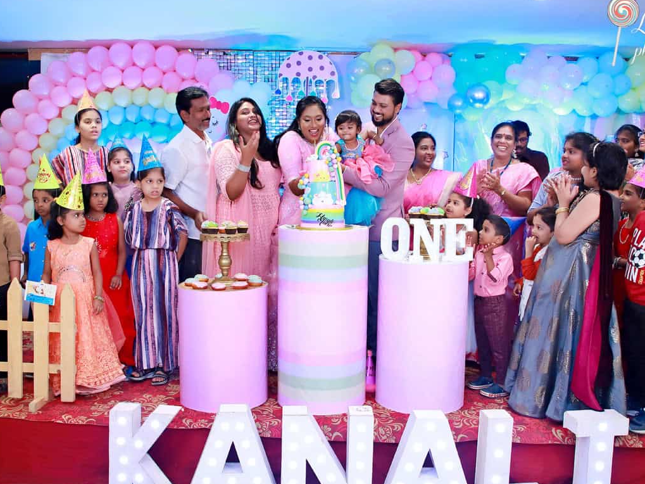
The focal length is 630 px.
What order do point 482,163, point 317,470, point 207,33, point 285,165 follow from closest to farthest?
point 317,470 < point 285,165 < point 482,163 < point 207,33

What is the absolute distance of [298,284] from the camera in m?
2.87

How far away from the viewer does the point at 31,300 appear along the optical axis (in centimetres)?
304

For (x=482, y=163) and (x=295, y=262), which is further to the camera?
(x=482, y=163)

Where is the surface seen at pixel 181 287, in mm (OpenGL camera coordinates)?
(-664, -213, -2953)

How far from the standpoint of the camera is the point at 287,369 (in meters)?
2.95

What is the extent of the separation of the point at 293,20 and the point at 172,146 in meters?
2.14

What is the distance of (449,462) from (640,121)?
16.1ft

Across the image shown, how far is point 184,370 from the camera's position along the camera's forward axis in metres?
2.96

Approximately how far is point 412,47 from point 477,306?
11.8 ft

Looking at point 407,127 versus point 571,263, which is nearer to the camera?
point 571,263

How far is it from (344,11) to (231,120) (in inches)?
83.1

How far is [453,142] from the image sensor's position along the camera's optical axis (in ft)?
21.3

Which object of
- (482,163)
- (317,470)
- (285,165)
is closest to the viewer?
(317,470)

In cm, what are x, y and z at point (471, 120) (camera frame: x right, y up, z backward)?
(147, 121, -630)

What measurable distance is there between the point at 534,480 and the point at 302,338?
1.23 m

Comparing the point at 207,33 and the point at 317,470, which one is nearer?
the point at 317,470

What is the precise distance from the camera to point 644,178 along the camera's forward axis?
9.37 ft

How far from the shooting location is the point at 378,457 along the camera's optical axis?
283 cm

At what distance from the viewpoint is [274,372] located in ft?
11.9

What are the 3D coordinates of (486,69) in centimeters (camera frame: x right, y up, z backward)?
(155, 163, -600)

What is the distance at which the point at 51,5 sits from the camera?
4.92 metres

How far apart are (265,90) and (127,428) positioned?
4.06 m
